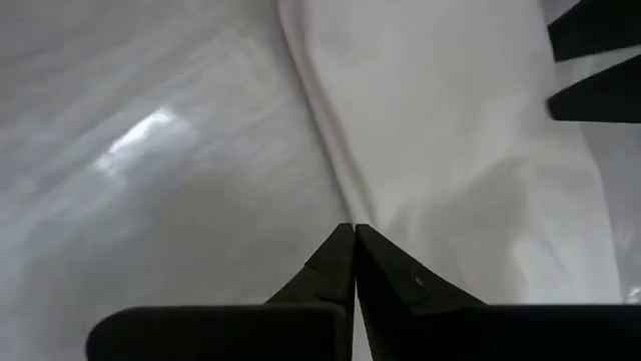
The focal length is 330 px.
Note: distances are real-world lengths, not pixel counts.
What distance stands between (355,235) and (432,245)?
0.092 metres

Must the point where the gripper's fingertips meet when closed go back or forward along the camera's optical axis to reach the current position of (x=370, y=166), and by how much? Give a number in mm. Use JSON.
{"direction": "forward", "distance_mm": 49}

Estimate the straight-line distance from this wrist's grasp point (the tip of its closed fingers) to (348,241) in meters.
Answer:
0.020

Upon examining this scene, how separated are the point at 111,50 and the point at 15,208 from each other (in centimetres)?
6.2

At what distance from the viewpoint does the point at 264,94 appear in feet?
0.454

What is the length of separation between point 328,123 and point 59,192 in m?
0.106

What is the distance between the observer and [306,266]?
7.5cm

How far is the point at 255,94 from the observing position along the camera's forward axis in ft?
0.449

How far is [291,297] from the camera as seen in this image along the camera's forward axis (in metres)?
0.061

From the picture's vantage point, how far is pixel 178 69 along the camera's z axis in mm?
124

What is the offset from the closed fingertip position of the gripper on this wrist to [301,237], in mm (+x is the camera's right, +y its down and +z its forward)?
(-20, 5, 37)

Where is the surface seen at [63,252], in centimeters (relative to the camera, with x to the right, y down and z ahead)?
(-8.9, 2.3, 11.0)

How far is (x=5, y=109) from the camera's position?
104 millimetres

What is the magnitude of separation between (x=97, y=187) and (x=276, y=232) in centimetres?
6.8

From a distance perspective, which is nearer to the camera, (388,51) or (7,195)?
(7,195)

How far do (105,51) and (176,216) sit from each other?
0.210ft

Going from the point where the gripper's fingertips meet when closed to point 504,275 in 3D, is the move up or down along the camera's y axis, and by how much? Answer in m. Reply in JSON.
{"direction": "down", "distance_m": 0.033}

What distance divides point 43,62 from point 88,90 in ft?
0.049

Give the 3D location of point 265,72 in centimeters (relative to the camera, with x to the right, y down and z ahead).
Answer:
(-2.5, -4.8, 13.8)

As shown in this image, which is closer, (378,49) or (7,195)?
(7,195)

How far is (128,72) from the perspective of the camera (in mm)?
118

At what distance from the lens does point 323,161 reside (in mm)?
151

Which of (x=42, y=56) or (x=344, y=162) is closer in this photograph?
(x=42, y=56)

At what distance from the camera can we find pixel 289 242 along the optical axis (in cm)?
14.4

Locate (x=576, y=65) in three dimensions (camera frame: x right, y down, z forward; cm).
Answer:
(16.2, -7.6, 20.5)
